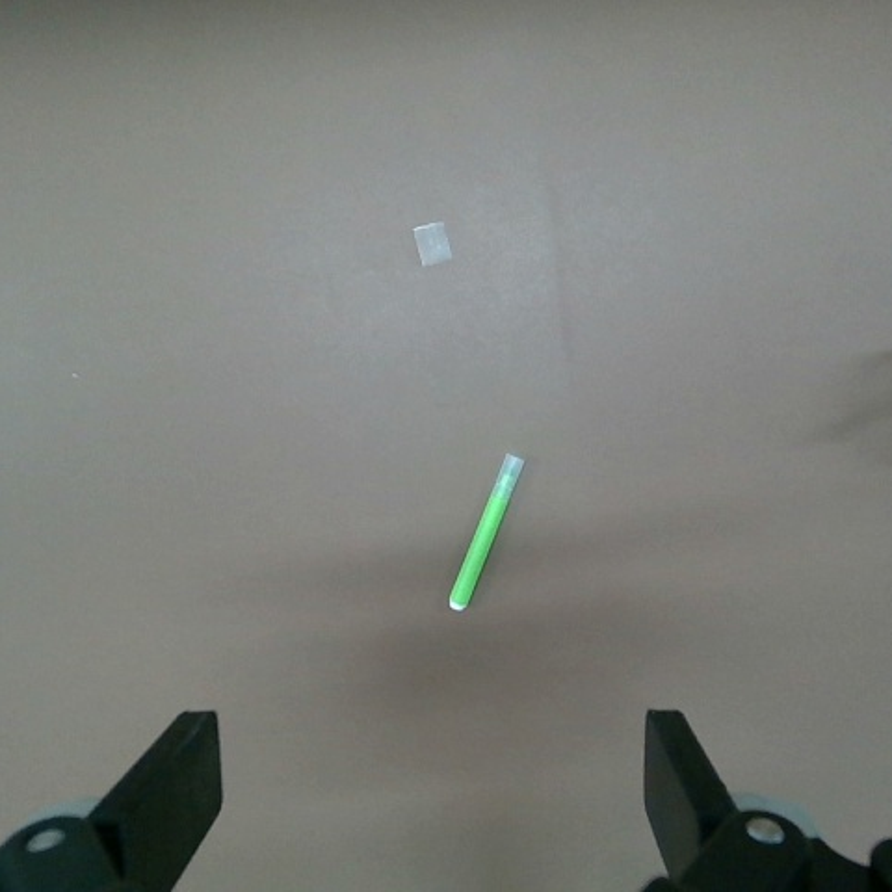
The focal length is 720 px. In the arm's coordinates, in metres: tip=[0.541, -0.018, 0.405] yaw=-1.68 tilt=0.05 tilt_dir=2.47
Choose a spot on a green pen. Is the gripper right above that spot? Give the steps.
Green pen: pixel (500, 497)
Where the gripper would land: (480, 466)
Gap right in the image ≈ 0.016 m
Gap up in the image ≈ -0.024 m
Image right, in the arm's axes = (cos(yaw), sin(yaw)) = (cos(-1.68), sin(-1.68)) = (-0.109, -0.994)
Image up, in the arm's axes = (-sin(yaw), cos(yaw)) = (0.994, -0.109)
Move = gap right × image right + gap up × image up = 0.016 × (-0.109, -0.994) + (-0.024) × (0.994, -0.109) = (-0.026, -0.013) m
Goal = tip + move = (0.541, -0.018) + (-0.026, -0.013) = (0.515, -0.031) m
Distance to move = √((-0.026)² + (-0.013)²) = 0.029 m
Lined up (within 0.02 m)? 0.029 ≥ 0.02, so no
